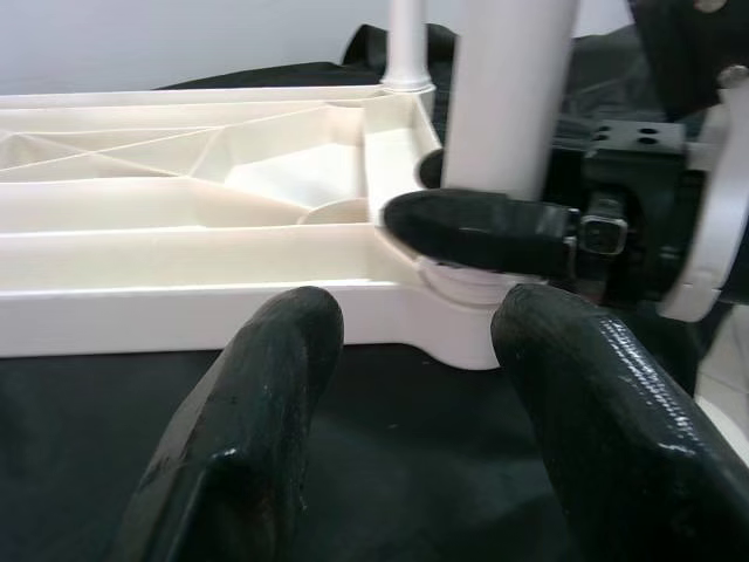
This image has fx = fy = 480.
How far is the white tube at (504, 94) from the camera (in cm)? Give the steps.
True span ≈ 3.0 cm
Endpoints: (453, 88), (560, 101)
Span in the image = √((560 - 453)² + (101 - 88)²) = 108 px
Depth = focal length × true span / span in the image = 480 × 3.0 / 108 = 13.3 cm
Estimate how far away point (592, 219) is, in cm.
12.7
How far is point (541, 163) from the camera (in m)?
0.14
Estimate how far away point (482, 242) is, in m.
0.14
